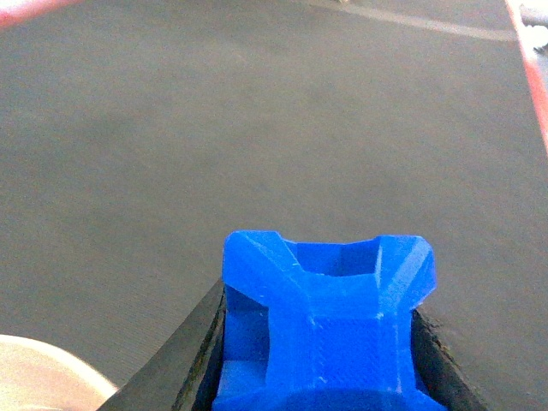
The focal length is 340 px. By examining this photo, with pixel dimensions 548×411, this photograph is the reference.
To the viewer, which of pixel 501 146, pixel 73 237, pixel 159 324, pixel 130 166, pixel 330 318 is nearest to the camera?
pixel 330 318

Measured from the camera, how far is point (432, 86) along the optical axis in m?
0.723

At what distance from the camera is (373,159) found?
54.4 centimetres

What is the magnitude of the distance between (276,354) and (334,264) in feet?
0.094

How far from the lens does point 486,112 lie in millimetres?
665

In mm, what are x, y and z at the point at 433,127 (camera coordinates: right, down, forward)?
(277, -155, 619)

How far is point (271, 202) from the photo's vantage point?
0.466 m

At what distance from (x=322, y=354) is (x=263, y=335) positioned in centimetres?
1.9

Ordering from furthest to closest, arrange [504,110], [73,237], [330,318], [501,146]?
[504,110] → [501,146] → [73,237] → [330,318]

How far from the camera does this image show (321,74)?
731 millimetres

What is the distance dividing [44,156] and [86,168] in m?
0.071

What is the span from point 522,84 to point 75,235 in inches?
35.91

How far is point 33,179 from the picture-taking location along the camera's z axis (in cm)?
45.7

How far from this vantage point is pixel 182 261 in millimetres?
393

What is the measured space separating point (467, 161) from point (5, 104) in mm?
787

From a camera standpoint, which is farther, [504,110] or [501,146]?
[504,110]

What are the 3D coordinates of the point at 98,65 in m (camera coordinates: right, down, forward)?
(-0.378, -0.302, 0.695)

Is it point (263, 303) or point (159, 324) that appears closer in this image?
point (263, 303)

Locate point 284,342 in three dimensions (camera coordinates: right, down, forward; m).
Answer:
(0.001, 0.025, 0.064)

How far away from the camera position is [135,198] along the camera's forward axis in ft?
1.481

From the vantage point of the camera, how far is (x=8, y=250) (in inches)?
15.15

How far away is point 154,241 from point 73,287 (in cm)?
9.6

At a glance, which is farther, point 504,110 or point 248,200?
point 504,110
